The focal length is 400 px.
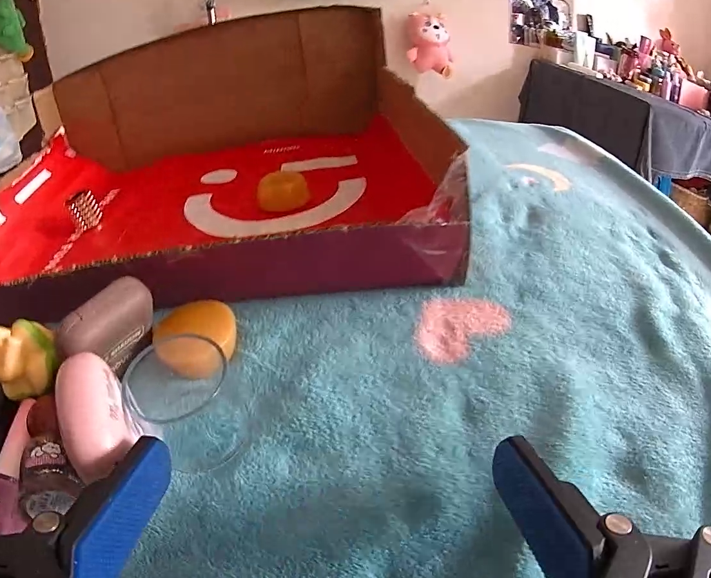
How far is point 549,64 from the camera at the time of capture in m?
1.14

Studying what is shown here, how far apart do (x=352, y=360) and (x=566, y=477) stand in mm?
96

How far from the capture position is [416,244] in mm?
169

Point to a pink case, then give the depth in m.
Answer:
[92, 414], 0.097 m

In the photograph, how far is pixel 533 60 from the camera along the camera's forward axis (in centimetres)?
125.3

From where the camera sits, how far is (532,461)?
87 millimetres

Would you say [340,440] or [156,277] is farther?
[156,277]

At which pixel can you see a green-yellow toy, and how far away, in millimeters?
(22,356), 120 millimeters

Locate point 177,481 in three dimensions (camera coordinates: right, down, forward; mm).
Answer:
(-62, 67, 117)

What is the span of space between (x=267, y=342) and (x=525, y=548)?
132mm

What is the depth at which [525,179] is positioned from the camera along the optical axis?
0.31 metres

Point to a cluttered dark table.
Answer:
[650, 117]

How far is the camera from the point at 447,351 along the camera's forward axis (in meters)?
0.16

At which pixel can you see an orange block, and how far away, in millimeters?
(195, 337), 150 millimeters

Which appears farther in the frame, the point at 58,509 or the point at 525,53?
the point at 525,53

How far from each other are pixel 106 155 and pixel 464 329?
1.365 feet

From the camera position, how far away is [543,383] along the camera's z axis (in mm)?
144

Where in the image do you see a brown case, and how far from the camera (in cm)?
(106, 318), 12.9 cm

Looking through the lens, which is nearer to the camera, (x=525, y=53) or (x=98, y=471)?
(x=98, y=471)

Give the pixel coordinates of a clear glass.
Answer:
(176,375)

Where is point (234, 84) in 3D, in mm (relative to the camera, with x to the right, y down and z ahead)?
(-116, -208, 345)

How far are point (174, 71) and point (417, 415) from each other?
385 millimetres

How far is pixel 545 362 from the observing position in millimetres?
153
